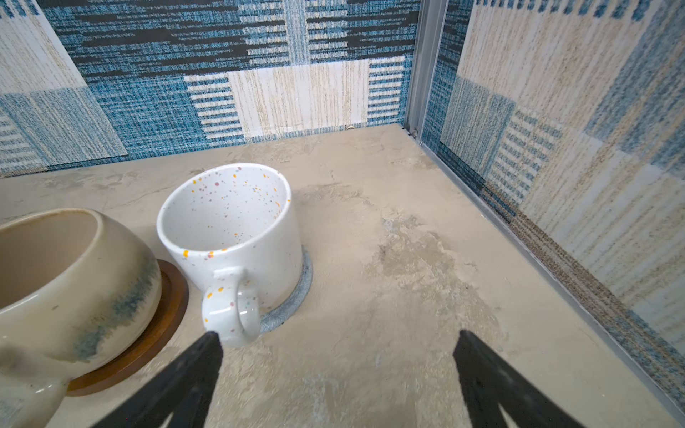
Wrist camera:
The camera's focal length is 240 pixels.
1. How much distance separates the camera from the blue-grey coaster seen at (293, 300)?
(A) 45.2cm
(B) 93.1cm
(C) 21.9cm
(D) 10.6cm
(C)
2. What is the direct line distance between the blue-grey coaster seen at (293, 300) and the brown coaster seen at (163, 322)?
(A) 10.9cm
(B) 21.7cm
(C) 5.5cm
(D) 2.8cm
(A)
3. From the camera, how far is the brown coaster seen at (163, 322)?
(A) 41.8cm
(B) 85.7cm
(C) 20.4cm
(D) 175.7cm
(C)
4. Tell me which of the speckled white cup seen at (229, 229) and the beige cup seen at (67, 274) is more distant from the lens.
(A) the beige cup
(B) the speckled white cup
(B)
